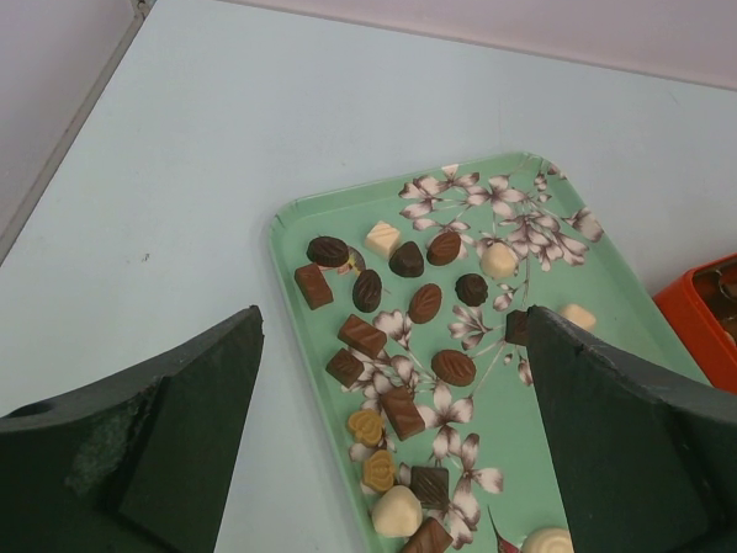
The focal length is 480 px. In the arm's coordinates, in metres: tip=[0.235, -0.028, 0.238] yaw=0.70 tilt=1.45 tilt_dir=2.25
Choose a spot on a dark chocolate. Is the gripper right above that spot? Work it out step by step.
Dark chocolate: at (311, 281)
Where the gripper would land: (352, 457)
Error right in the picture ~ -0.040 m
Error up in the picture ~ 0.132 m
Picture right, in the arm's axes = (cos(yaw), sin(yaw)) = (cos(0.70), sin(0.70)) = (0.765, 0.644)
Picture up, in the arm's axes = (-sin(yaw), cos(yaw)) = (-0.644, 0.765)
Move = error right * picture right + error up * picture up = -0.040 * (0.765, 0.644) + 0.132 * (-0.644, 0.765) = (-0.116, 0.075) m
Target = tip + move = (0.235, -0.028) + (-0.116, 0.075) = (0.119, 0.047) m
Distance to move = sqrt((-0.116)**2 + 0.075**2) = 0.138 m
Lined up (within 0.02 m)? 0.138 >= 0.02, so no
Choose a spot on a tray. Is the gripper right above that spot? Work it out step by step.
Tray: at (513, 198)
Where the gripper would land: (352, 457)
Error right in the picture ~ 0.151 m
Error up in the picture ~ 0.251 m
Picture right, in the arm's axes = (cos(yaw), sin(yaw)) = (cos(0.70), sin(0.70)) = (0.765, 0.644)
Picture up, in the arm's axes = (-sin(yaw), cos(yaw)) = (-0.644, 0.765)
Move = error right * picture right + error up * picture up = 0.151 * (0.765, 0.644) + 0.251 * (-0.644, 0.765) = (-0.046, 0.289) m
Target = tip + move = (0.235, -0.028) + (-0.046, 0.289) = (0.189, 0.261) m
Distance to move = sqrt((-0.046)**2 + 0.289**2) = 0.293 m
Lined up (within 0.02 m)? 0.293 >= 0.02, so no
